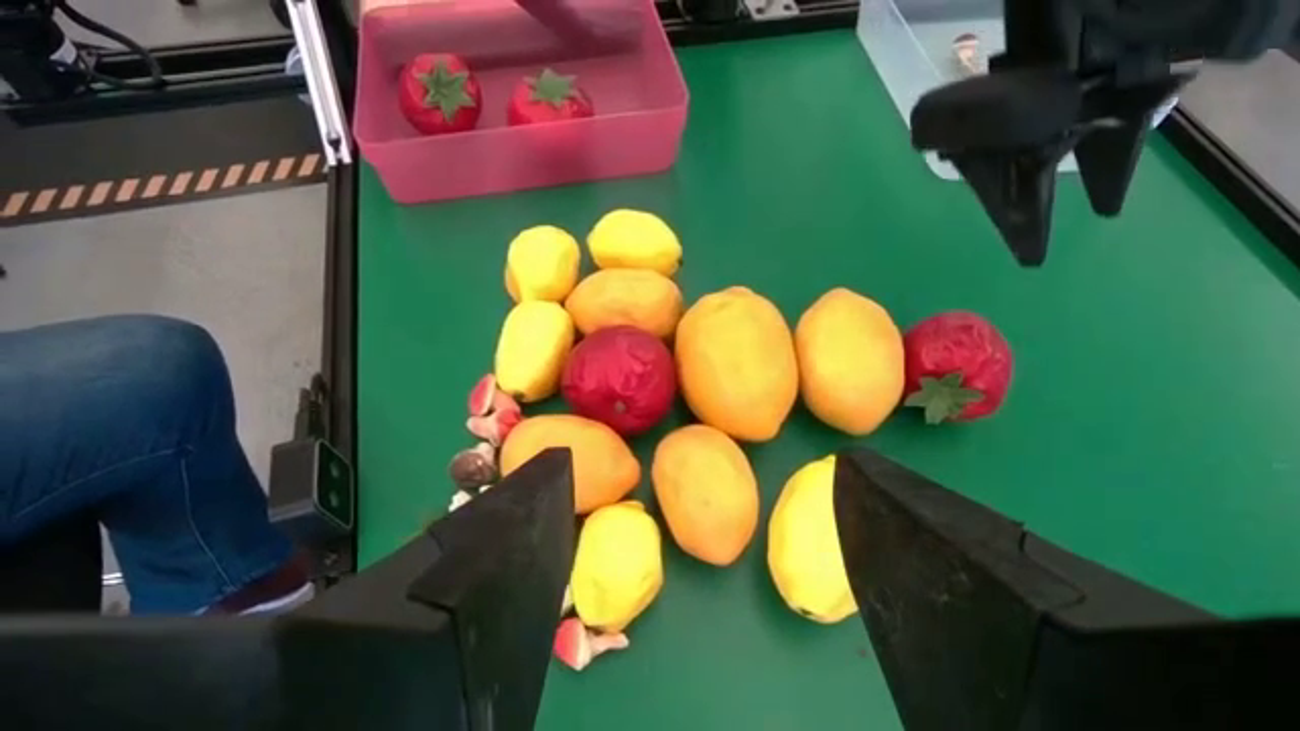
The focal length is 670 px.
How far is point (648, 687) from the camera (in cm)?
35.7
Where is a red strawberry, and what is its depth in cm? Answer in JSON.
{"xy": [955, 344], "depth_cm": 41.2}
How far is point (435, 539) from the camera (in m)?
0.073
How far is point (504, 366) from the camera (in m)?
0.423
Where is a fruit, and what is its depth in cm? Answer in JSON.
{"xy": [701, 474], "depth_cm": 36.6}
